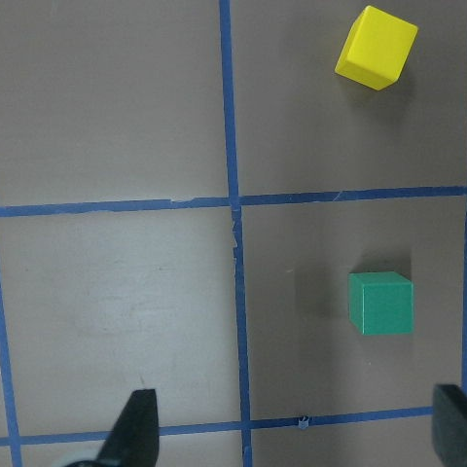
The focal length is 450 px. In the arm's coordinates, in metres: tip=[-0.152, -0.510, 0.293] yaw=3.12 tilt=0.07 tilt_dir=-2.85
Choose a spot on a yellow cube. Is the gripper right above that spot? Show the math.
Yellow cube: at (376, 47)
Where the gripper would land: (251, 266)
Offset right in the image ≈ 0.109 m
Offset up in the image ≈ 0.195 m
Image right, in the arm's axes = (cos(yaw), sin(yaw)) = (cos(3.12), sin(3.12)) = (-1.000, 0.022)
Image up, in the arm's axes = (-sin(yaw), cos(yaw)) = (-0.022, -1.000)
Move = offset right × image right + offset up × image up = 0.109 × (-1.000, 0.022) + 0.195 × (-0.022, -1.000) = (-0.113, -0.193) m
New position = tip + move = (-0.152, -0.510) + (-0.113, -0.193) = (-0.265, -0.703) m
Distance to move = √((-0.113)² + (-0.193)²) = 0.224 m
Lined up (within 0.02 m)? 0.224 ≥ 0.02, so no
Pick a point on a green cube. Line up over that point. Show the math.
Green cube: at (379, 303)
Where the gripper would land: (251, 266)
Offset right in the image ≈ 0.116 m
Offset up in the image ≈ -0.031 m
Image right, in the arm's axes = (cos(yaw), sin(yaw)) = (cos(3.12), sin(3.12)) = (-1.000, 0.022)
Image up, in the arm's axes = (-sin(yaw), cos(yaw)) = (-0.022, -1.000)
Move = offset right × image right + offset up × image up = 0.116 × (-1.000, 0.022) + (-0.031) × (-0.022, -1.000) = (-0.115, 0.034) m
New position = tip + move = (-0.152, -0.510) + (-0.115, 0.034) = (-0.267, -0.476) m
Distance to move = √((-0.115)² + 0.034²) = 0.120 m
Lined up before moving (within 0.02 m)? 0.120 ≥ 0.02, so no
